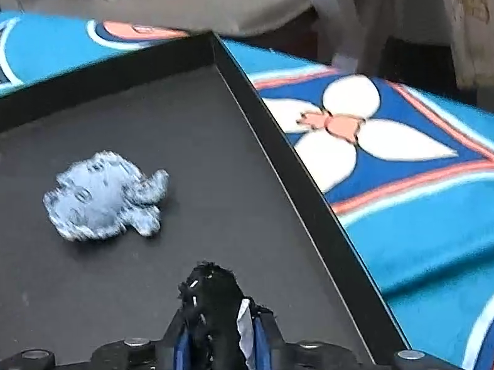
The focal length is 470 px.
Does the blue-grey plush stretch wider than 10 centimeters?
=> No.
What distance is the blue-grey plush from the camera at in centimetres? Tell me briefly.
=> Somewhere near 25.5 centimeters.
Depth of the black tray from the viewer in centimetres? Tell me briefly.
=> Close to 33.2 centimeters.
